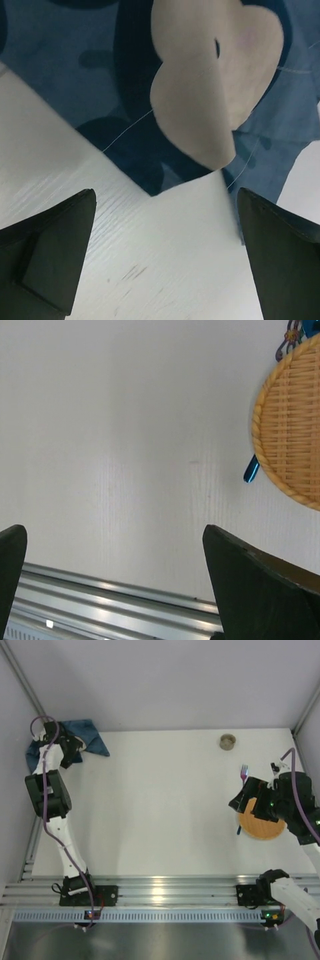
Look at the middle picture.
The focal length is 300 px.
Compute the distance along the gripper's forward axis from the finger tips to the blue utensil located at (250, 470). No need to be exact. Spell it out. six inches
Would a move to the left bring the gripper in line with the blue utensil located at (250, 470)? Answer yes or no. no
